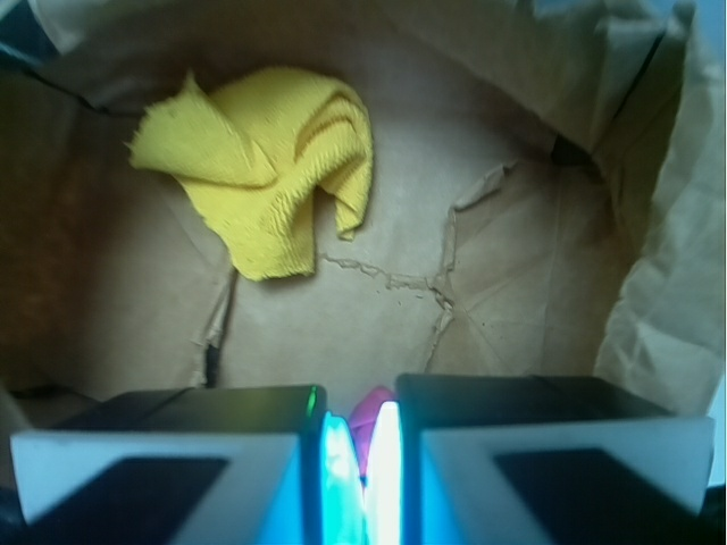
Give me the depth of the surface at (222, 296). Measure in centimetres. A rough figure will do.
19 centimetres

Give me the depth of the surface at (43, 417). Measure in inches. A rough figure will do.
6 inches

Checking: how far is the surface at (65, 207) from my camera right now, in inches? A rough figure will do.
7 inches

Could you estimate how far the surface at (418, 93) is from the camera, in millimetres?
173 millimetres

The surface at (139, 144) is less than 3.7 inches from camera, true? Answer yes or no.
no

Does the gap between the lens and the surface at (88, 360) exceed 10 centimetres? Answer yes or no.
yes

